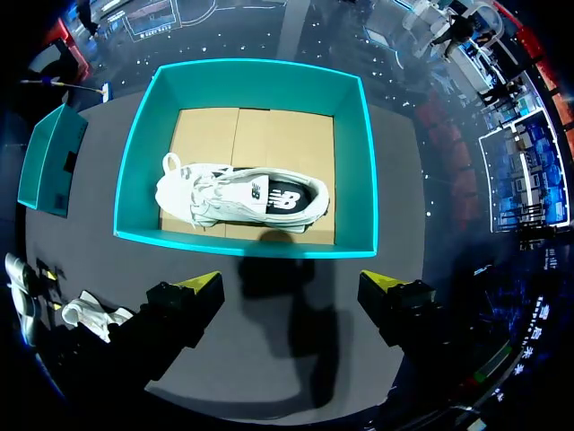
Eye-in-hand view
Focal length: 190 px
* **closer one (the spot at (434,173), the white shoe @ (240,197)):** white shoe @ (240,197)
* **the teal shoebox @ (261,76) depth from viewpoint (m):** 0.275
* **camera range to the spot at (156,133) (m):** 0.267
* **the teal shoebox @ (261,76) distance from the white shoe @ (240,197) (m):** 0.219
